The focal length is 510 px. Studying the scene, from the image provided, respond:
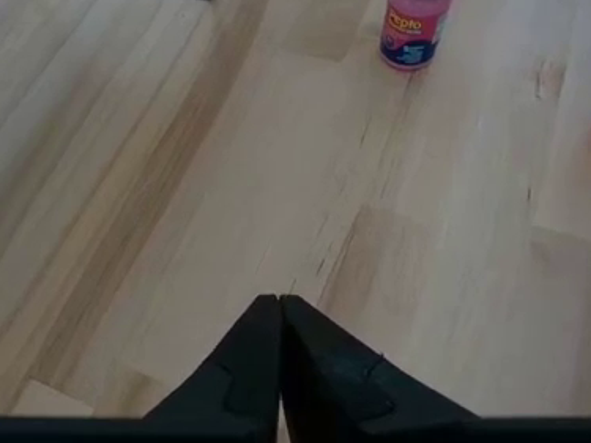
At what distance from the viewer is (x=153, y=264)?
11.48 inches

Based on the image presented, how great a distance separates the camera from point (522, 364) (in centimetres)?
26.4

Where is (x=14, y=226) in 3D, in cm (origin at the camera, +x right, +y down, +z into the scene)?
(-17.7, 0.3, 30.4)

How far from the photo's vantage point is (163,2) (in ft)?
1.31

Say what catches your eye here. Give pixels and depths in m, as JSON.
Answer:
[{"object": "pink white-capped bottle", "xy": [420, 5], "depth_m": 0.316}]

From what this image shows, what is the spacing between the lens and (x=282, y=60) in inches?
14.37

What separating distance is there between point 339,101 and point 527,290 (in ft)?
0.53

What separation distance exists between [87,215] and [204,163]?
8.0cm

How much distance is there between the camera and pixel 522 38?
1.212 ft

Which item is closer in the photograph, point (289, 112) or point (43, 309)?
point (43, 309)

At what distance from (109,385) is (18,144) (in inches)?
7.30

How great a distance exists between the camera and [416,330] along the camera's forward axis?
27.3cm

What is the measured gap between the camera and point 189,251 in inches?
11.62

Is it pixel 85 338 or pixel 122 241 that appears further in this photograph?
pixel 122 241

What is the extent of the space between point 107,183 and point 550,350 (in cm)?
26.8

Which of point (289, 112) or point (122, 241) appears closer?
point (122, 241)

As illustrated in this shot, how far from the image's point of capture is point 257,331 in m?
0.08

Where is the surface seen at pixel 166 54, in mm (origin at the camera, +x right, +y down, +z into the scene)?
(-96, -123, 371)
